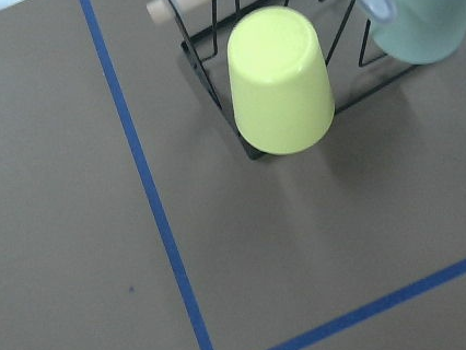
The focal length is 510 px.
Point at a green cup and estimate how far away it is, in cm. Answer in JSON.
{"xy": [280, 83], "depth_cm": 30.6}
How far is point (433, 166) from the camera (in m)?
0.452
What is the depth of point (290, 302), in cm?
42.9
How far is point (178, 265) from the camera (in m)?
0.445
